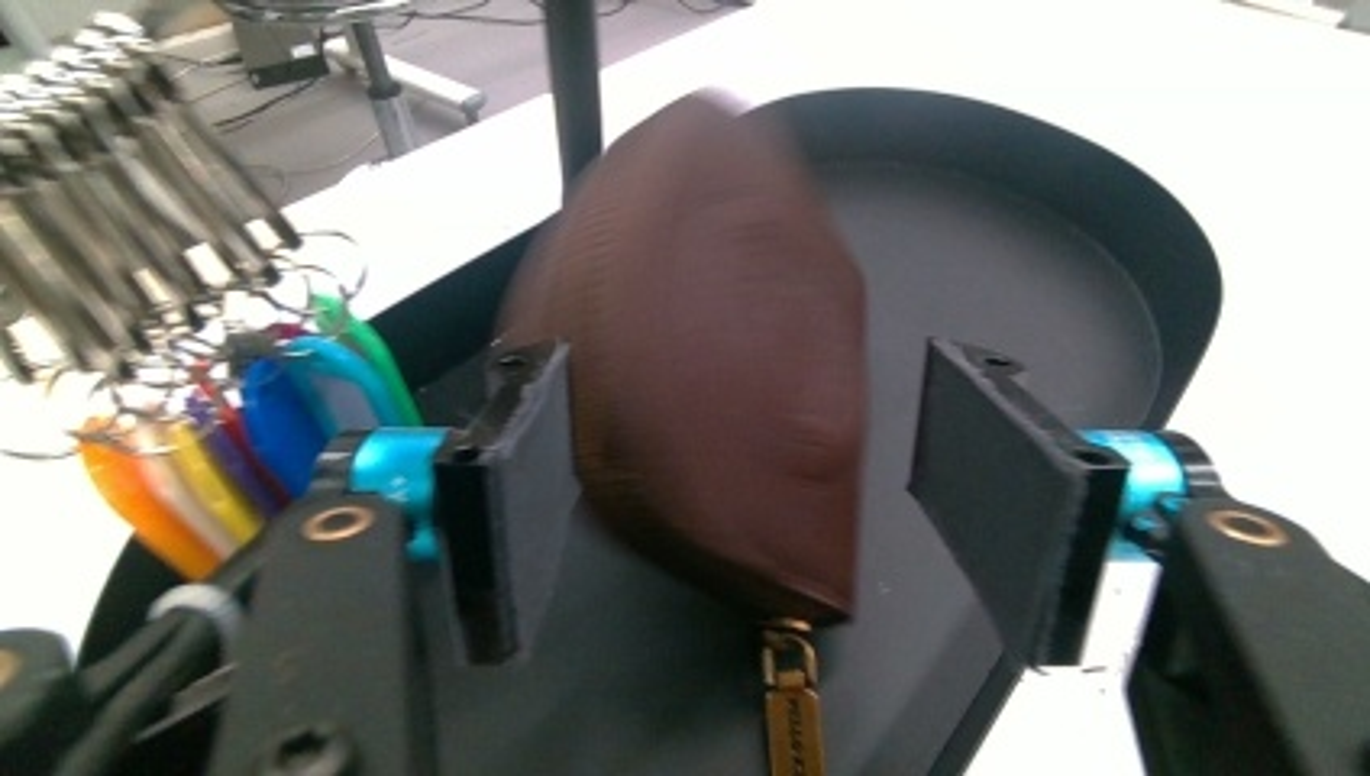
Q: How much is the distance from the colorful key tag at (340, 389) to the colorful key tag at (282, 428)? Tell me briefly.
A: approx 0.012 m
